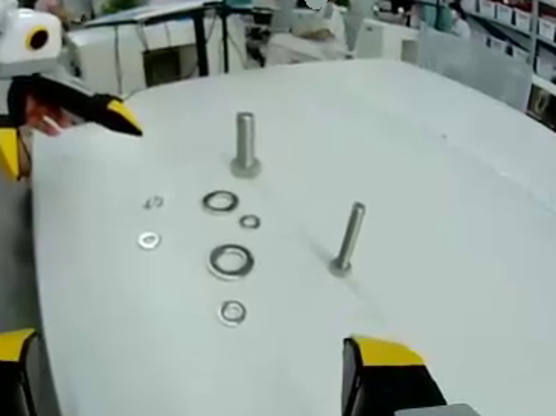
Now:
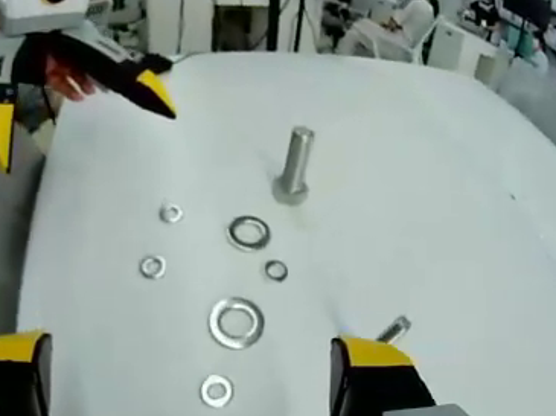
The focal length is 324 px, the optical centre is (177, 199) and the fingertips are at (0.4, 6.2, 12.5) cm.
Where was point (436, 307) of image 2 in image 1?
[396, 226]
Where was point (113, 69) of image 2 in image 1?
[86, 102]
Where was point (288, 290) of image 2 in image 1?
[264, 232]
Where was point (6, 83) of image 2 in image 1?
[5, 114]
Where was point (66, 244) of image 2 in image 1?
[69, 242]
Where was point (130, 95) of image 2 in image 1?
[102, 121]
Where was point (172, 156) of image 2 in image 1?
[144, 163]
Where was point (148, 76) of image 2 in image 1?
[115, 104]
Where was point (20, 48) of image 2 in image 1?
[9, 88]
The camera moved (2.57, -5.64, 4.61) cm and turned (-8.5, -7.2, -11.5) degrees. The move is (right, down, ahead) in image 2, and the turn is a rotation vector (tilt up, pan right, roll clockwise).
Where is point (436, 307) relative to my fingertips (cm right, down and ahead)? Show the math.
In image 1: (396, 226)
Lens distortion: too large to triangulate
Depth ≈ 18.4 cm
Right of the camera ≈ 20.4 cm
Down from the camera ≈ 8.5 cm
From the fingertips = (right, down, depth) − fingertips = (20.4, 8.5, 18.4) − (0.4, 6.2, 12.5) = (20.0, 2.3, 5.9) cm
If I closed now, would that point be between the fingertips? no
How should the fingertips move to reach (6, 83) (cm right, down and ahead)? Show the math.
In image 1: (5, 114)
Lens distortion: noticeable, but triangulation still works here
With the camera's turn undone = (5, 114) rotated by (8.5, 7.2, 11.5) degrees = (71, 37)
Disparity in x = 71 − 6 = 65 px
Pixels from centre = 71 − 177 = -106 px
Depth = (focal length × move right − pixels from centre × move ahead) / disparity = (324 × 2.57 − (-106) × 4.61) / 65 = (832.68 − (-488.66)) / 65 = 1321.34 / 65 = 20.3 cm
Right of the camera ≈ -12.6 cm
Down from the camera ≈ -8.5 cm
From the fingertips = (right, down, depth) − fingertips = (-12.6, -8.5, 20.3) − (0.4, 6.2, 12.5) = (-13.0, -14.7, 7.8) cm
If I closed now, would that point be between the fingertips? no
